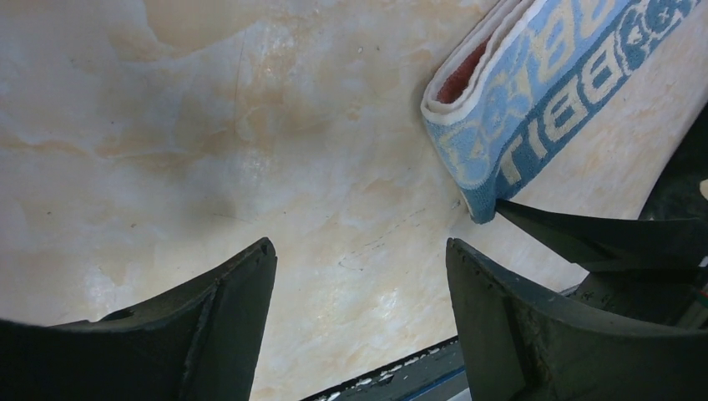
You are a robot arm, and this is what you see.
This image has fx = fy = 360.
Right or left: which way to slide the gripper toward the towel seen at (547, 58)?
right
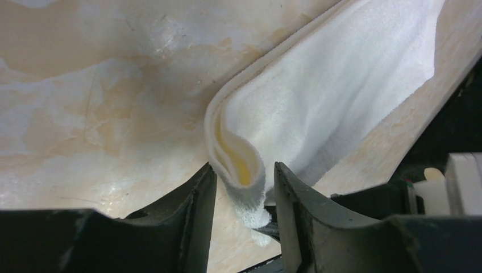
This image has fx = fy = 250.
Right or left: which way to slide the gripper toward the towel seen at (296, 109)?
right
